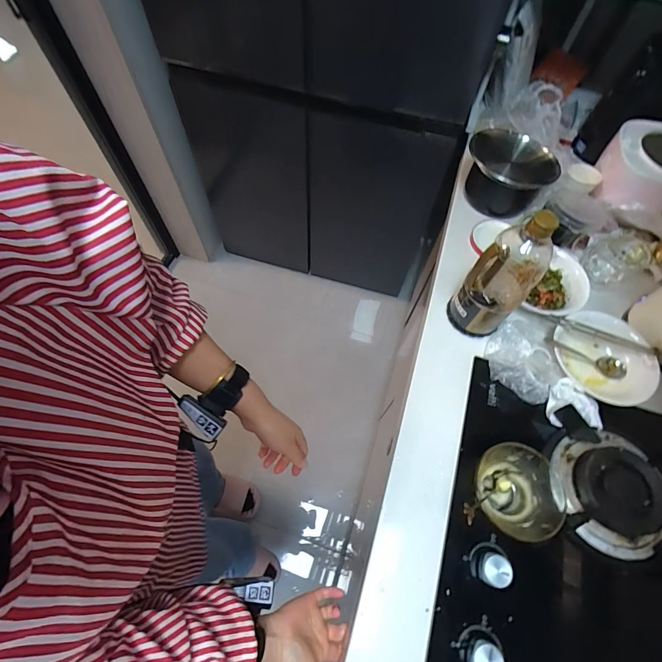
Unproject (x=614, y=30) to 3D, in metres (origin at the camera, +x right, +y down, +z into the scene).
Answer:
(0.739, -0.782, 0.915)

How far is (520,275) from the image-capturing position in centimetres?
58.2

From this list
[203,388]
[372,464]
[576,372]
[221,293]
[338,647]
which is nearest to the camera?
[203,388]

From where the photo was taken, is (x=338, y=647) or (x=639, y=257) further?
(x=639, y=257)

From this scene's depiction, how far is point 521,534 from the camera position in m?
0.463

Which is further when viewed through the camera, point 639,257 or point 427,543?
point 639,257

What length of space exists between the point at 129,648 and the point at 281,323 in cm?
126.3

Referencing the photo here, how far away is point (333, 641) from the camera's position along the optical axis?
1.657 ft

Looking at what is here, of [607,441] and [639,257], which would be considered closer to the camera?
[607,441]

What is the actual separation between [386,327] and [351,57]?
0.940 metres

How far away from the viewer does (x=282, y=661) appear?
43.5 centimetres

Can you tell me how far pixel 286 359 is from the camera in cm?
149.1

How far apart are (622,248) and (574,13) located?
61.8 cm

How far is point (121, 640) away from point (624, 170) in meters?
1.087

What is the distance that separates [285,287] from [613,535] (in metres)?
1.297

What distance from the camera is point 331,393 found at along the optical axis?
4.611ft

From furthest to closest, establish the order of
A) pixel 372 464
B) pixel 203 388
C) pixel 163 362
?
pixel 372 464
pixel 203 388
pixel 163 362

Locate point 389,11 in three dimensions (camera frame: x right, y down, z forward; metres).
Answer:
(0.109, -0.590, 0.649)

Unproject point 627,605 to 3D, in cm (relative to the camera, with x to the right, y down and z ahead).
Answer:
(46.3, 42.8, 54.8)

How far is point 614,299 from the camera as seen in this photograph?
2.465 feet

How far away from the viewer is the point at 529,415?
0.610 metres

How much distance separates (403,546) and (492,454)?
0.614 feet

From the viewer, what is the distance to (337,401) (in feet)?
4.537
